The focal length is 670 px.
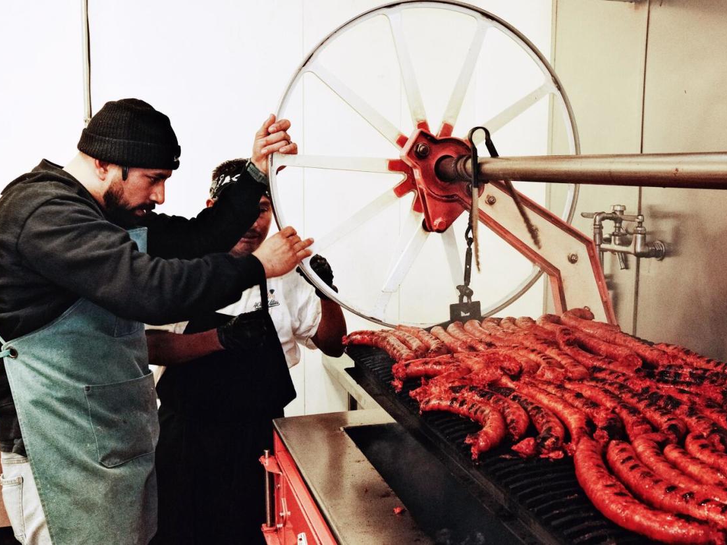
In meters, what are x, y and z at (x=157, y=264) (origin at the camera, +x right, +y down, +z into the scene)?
(-0.59, -0.02, 1.91)

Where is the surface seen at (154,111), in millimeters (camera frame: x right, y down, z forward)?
(-676, -521, 2173)

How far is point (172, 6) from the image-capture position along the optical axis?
3.69 metres

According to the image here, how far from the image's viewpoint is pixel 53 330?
198 centimetres

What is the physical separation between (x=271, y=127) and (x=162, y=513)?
1757 millimetres

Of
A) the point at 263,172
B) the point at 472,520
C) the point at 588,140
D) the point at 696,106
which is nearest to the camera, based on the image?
the point at 472,520

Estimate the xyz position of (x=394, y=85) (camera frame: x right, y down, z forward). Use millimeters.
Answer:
(190, -1128, 4020)

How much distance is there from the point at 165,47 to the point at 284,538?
2709 mm

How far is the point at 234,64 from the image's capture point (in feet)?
12.5

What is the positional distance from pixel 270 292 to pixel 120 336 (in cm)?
87

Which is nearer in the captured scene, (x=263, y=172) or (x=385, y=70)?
(x=263, y=172)

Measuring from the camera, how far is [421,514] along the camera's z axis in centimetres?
193

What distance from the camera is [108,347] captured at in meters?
2.08

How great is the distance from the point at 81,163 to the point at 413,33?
8.19 feet

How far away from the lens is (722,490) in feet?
3.72

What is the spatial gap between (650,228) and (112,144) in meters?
2.46

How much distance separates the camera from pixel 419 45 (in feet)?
13.2

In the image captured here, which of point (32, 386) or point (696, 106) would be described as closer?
point (32, 386)

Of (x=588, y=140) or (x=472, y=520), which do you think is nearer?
(x=472, y=520)

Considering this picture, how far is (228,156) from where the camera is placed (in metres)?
3.88

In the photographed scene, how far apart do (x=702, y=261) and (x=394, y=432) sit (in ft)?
5.27

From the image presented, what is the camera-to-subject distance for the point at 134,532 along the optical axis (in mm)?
2180

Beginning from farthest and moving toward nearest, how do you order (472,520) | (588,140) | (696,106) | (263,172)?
(588,140) → (696,106) → (263,172) → (472,520)
